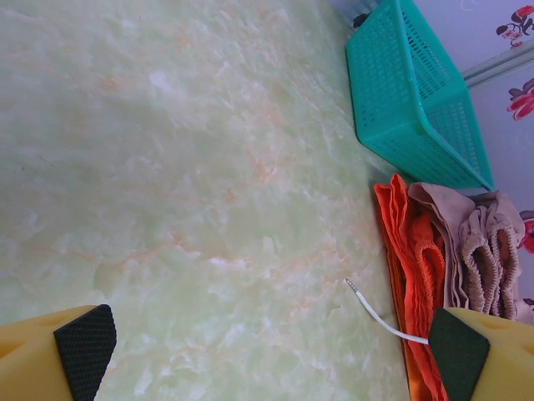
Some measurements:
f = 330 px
measured depth of the orange cloth located at (415,244): 41.7cm
lateral move to align with the basket located at (414,113): 17.0cm right
the orange cloth located at (415,244) left/right from fingers: 18.4cm right
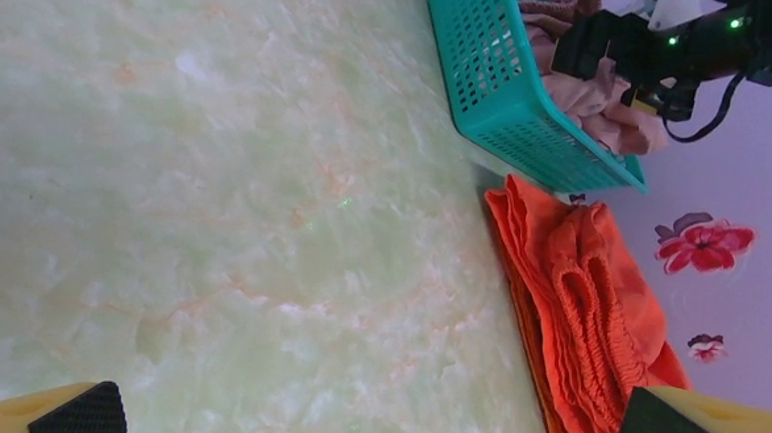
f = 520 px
measured depth of the basket located at (503,111): 48.5cm
lateral move to align with the basket located at (503,111): 12.1cm right
